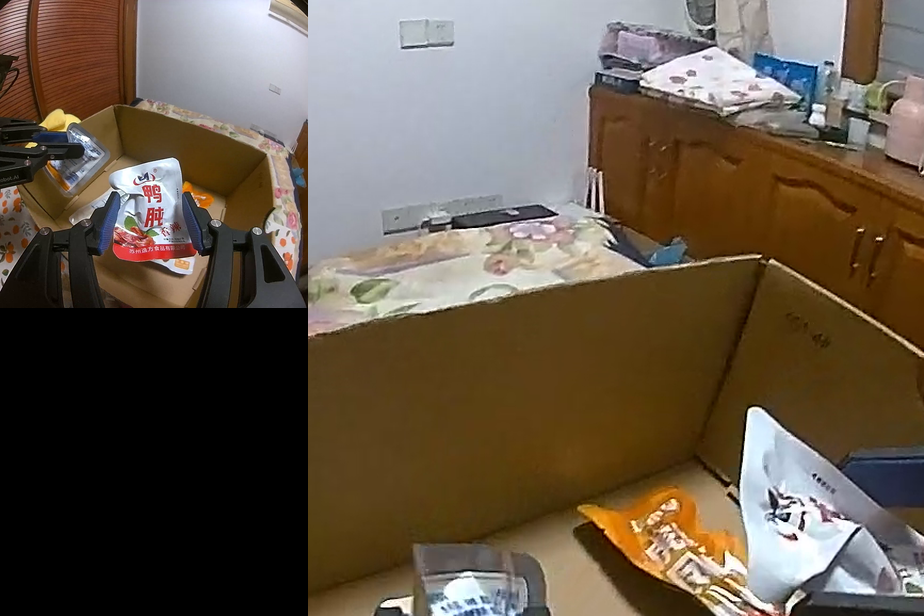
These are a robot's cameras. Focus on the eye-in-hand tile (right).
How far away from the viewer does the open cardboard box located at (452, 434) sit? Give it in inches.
10 inches
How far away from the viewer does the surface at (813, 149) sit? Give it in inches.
63 inches
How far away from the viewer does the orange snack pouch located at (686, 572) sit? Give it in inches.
11 inches
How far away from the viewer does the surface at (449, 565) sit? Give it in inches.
5 inches
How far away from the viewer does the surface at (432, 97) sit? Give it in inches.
76 inches
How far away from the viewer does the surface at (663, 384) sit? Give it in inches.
13 inches
